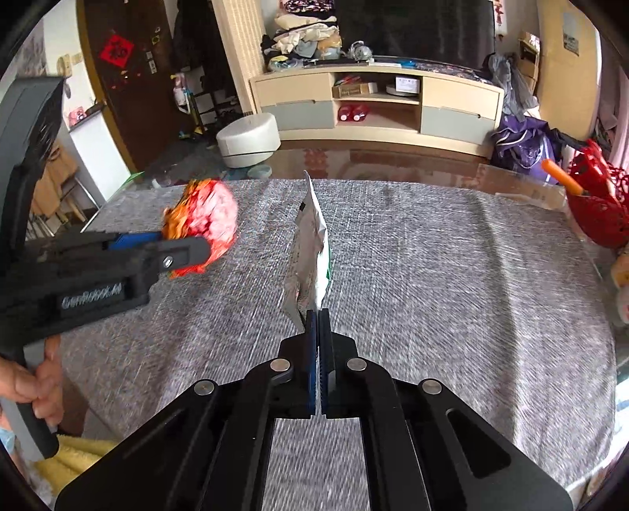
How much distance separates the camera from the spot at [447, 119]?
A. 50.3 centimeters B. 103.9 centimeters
B. 103.9 centimeters
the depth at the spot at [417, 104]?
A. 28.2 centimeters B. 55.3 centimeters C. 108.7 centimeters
C. 108.7 centimeters
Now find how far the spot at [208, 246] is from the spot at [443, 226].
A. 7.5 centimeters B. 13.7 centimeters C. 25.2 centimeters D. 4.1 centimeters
C. 25.2 centimeters
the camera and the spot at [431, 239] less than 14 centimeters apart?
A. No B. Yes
A. No
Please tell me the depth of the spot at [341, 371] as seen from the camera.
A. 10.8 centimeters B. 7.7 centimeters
B. 7.7 centimeters
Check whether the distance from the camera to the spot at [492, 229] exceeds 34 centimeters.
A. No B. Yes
A. No
